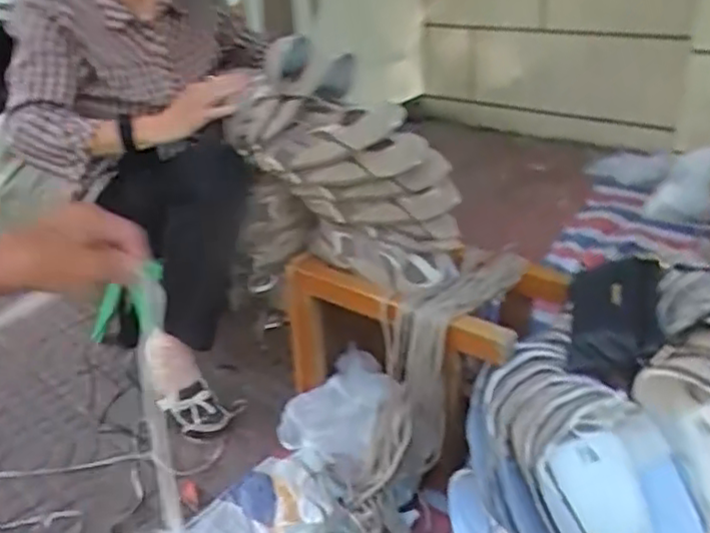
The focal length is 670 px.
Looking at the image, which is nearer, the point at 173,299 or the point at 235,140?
the point at 235,140

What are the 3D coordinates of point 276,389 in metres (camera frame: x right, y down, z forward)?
(-0.149, 0.233, 1.265)

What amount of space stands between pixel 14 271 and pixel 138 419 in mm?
735

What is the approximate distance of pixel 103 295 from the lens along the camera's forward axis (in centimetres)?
134.8

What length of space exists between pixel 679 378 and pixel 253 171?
62.7 centimetres

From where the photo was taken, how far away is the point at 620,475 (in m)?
0.778

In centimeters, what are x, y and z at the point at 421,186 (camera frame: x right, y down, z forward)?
(9.6, -11.5, 96.7)

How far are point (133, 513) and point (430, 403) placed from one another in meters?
0.478

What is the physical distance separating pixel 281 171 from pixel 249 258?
7.43 inches

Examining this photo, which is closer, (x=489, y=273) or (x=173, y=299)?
(x=489, y=273)

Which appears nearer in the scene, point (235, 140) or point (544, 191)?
point (235, 140)

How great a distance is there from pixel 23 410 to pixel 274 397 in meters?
0.450

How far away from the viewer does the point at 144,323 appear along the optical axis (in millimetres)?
1316

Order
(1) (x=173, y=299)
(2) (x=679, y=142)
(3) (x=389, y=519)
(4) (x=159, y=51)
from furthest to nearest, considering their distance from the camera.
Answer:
(2) (x=679, y=142)
(1) (x=173, y=299)
(4) (x=159, y=51)
(3) (x=389, y=519)

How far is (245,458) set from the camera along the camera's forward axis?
1103 mm

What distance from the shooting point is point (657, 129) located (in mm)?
1926

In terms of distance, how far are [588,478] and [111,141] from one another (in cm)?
77.2

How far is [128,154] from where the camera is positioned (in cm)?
103.5

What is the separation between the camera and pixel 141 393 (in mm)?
1178

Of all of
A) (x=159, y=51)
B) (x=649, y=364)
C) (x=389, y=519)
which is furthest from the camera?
(x=159, y=51)

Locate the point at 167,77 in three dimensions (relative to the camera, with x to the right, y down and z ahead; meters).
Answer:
(-0.316, -0.318, 1.124)

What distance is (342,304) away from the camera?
978mm

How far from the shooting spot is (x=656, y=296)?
2.904 feet
